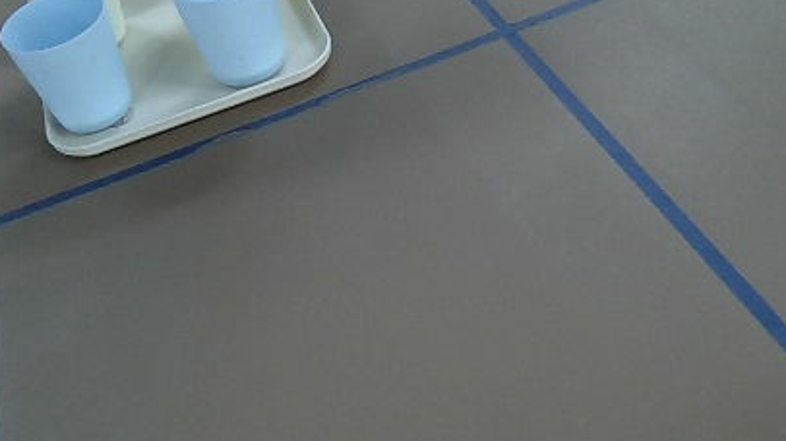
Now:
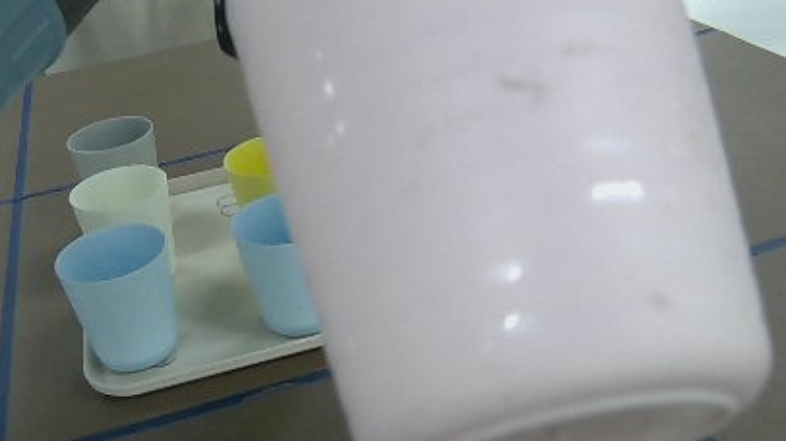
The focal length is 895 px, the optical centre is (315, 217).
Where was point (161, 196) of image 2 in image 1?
out of view
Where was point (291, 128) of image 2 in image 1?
moved
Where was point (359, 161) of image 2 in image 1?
moved
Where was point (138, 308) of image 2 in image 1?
[86, 72]
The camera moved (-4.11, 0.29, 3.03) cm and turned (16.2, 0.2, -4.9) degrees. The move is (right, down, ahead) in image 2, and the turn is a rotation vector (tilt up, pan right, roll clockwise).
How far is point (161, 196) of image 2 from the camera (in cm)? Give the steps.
Same point in image 1: out of view, so can't triangulate
Depth ≈ 69.5 cm
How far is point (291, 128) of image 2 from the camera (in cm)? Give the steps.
Same point in image 1: it moved, so can't triangulate
Depth ≈ 15.3 cm
